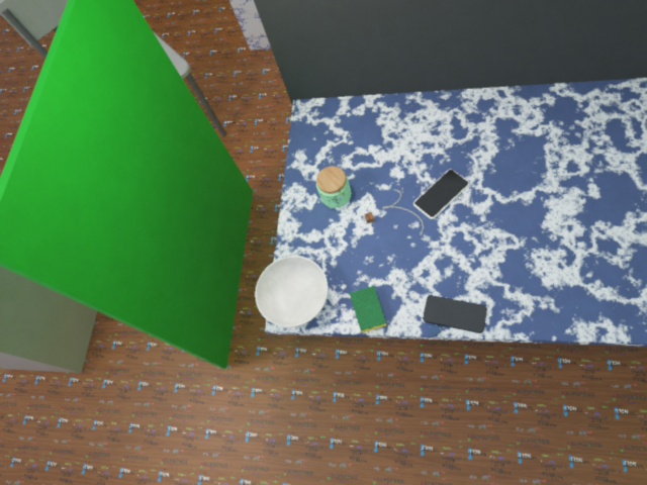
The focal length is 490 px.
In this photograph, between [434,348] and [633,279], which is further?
[434,348]

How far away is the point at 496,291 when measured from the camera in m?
1.259

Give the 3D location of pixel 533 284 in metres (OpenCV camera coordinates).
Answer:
(0.530, 0.106, 1.250)

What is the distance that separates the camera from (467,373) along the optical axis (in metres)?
1.791

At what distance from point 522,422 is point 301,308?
0.934m

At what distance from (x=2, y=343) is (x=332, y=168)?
1.276m

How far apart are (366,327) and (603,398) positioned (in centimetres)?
99.3

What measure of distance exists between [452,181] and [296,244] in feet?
1.561

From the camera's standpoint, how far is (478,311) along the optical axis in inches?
48.78

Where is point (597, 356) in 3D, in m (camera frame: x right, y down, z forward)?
(0.963, 0.399, 1.735)

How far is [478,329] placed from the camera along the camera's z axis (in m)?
1.221

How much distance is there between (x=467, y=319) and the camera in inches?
48.66

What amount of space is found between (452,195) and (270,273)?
549 millimetres

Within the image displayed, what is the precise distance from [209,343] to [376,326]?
79.0cm

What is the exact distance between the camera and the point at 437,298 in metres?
1.271

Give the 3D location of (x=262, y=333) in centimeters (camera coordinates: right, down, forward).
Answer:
(-24.6, 36.9, 199.3)

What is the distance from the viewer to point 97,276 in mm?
1184

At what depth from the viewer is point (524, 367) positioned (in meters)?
1.764

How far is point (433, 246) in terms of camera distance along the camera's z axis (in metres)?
1.339

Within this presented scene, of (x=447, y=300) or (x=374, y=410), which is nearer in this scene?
(x=447, y=300)

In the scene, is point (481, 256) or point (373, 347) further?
point (373, 347)
